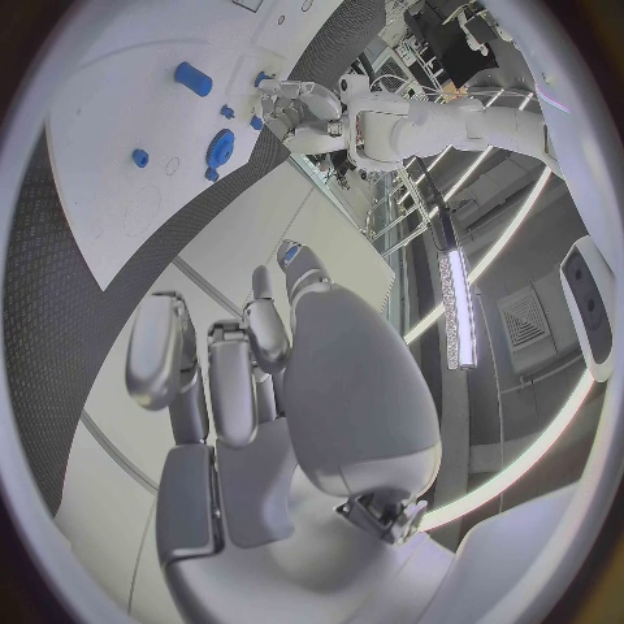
Q1. How far apart are point <354, 273> and point <230, 185> in real space, point to point, in m? Roughly is fine. Answer in a sentence.
A1. Taking depth into account, point <354, 273> and point <230, 185> are 1.1 metres apart.

Q2. How far apart are point <424, 323> and point <286, 207> in real space, point to point, in m? Roughly is fine. Answer in a sentence.
A2. Taking depth into account, point <424, 323> and point <286, 207> are 1.5 metres apart.

Q3. How far apart are point <338, 254> and point <437, 337> in real space, point to point, in m? Roughly is fine. Answer in a sentence.
A3. Taking depth into account, point <338, 254> and point <437, 337> are 1.6 metres apart.

Q4. Note to self: check how much farther point <440, 401> is from the camera than point <286, 207>. Answer in m. Roughly is fine. Answer in a sentence.
A4. The offset in depth of point <440, 401> relative to point <286, 207> is 0.4 metres.

Q5. Which object, point <354, 273> or point <437, 337>, has more distance to the camera? Answer in a sentence.
A5. Of point <354, 273> and point <437, 337>, the camera is farther from point <437, 337>.

